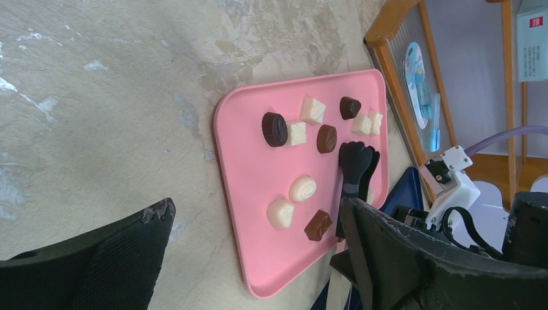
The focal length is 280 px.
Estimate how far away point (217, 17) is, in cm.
23.6
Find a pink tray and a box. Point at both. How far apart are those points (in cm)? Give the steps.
Pink tray: pixel (261, 167), depth ≈ 28.5 cm
Box: pixel (531, 19), depth ≈ 36.4 cm
Gap across the image ≈ 40.0 cm
Depth gap = 36.4 − 28.5 = 7.9 cm
Distance = √(gap across the image² + depth gap²) = √(40.0² + 7.9²) = 40.8 cm
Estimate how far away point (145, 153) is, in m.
0.207
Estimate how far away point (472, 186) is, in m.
0.260
